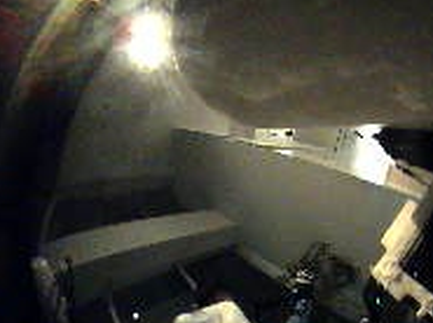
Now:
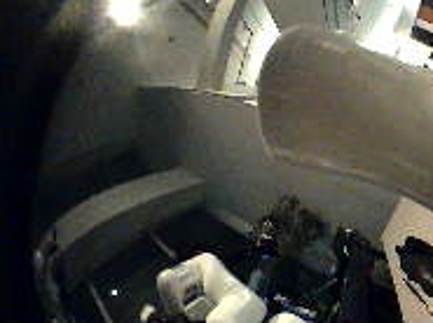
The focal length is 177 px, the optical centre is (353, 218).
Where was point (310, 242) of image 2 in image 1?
[340, 288]
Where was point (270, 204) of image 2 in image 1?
[303, 249]
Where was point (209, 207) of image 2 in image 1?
[242, 250]
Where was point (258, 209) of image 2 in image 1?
[291, 254]
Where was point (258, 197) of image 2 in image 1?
[292, 245]
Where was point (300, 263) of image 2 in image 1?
[330, 311]
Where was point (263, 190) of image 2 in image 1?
[295, 237]
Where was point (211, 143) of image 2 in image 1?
[246, 190]
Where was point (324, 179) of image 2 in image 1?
[355, 225]
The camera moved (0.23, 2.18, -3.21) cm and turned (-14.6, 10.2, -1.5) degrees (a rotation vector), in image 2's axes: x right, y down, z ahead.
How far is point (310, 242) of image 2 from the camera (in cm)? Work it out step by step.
In image 1: (340, 288)
Lens distortion: small
Corrected for the turn = (340, 288) rotated by (14.6, -10.2, 1.5) degrees = (308, 240)
Disparity in x = 308 - 310 = -2 px, too small to triangulate
Depth ≈ 259.1 cm
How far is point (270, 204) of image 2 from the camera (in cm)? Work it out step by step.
In image 1: (303, 249)
Lens distortion: too large to triangulate
Depth ≈ 242.0 cm
